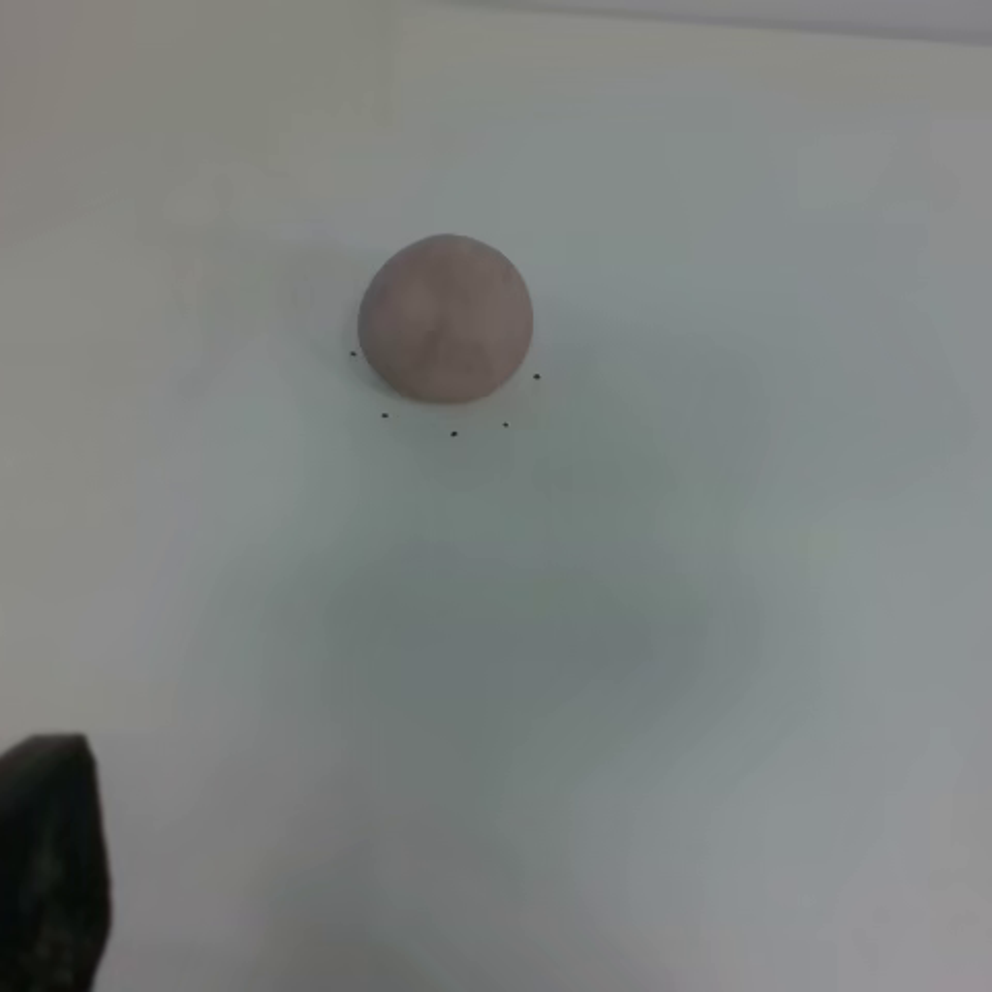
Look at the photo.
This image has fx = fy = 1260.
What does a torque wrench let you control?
How tightly a bolt is turned

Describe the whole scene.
A pale, mostly bare surface fills the view, with soft shadows across it. A round, brownish-pink object rests in the upper part, with five small dark dots along its lower edge. A dark shape, probably part of the gripper, pokes in at the lower left.

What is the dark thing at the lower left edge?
It is probably a finger of the gripper holding the camera.

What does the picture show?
A round, dull pink object sits on a plain pale surface, with a few tiny dark dots beside it.

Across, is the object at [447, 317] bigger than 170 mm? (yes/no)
no

